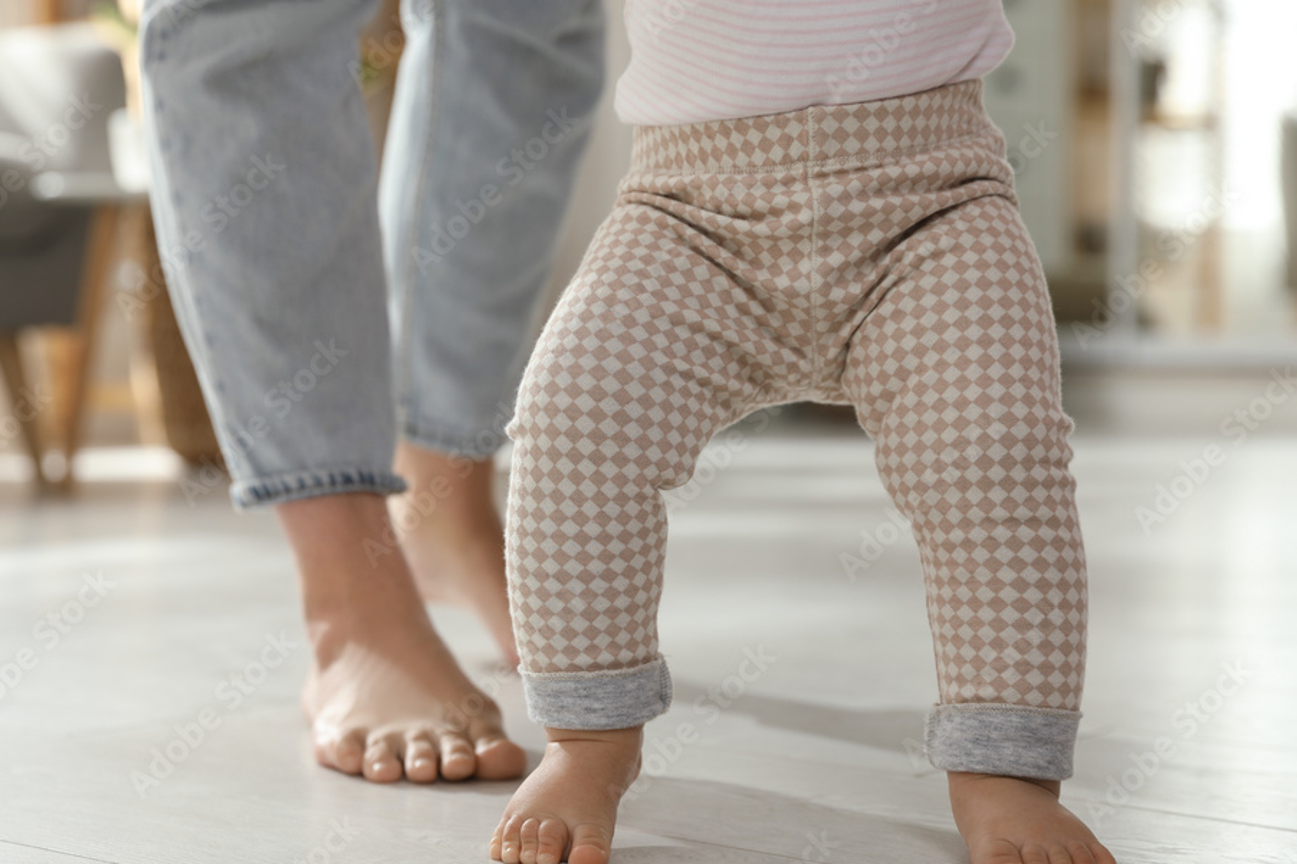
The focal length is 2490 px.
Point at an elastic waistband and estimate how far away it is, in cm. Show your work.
Location: (817, 134)
Endpoints: (633, 157), (987, 114)
Span in pixels = sqrt((987 - 633)**2 + (157 - 114)**2) = 357 px
True span ~ 17.6 cm
Distance = focal length * true span / span in pixels = 2490 * 17.6 / 357 = 122.8 cm
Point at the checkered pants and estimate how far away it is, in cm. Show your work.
Location: (818, 322)
Endpoints: (721, 121), (939, 765)
Span in pixels = sqrt((939 - 721)**2 + (765 - 121)**2) = 680 px
True span ~ 32.8 cm
Distance = focal length * true span / span in pixels = 2490 * 32.8 / 680 = 120.1 cm
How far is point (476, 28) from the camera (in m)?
1.56
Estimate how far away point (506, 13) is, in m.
1.55
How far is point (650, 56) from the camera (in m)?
1.27
